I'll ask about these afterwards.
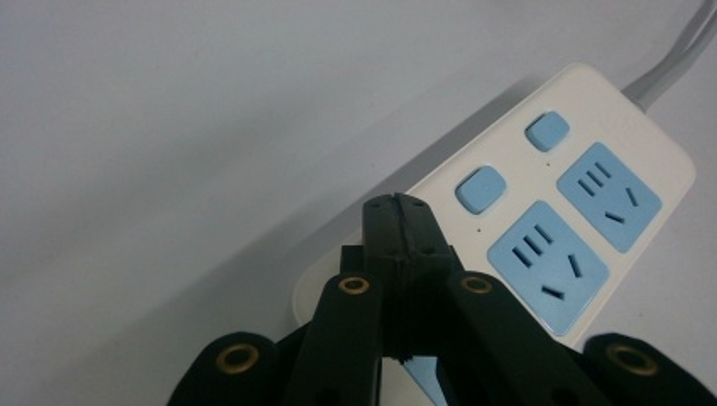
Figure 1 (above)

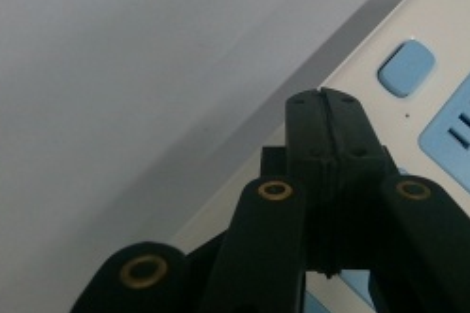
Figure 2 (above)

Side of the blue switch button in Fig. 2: right.
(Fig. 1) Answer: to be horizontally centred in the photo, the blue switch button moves left.
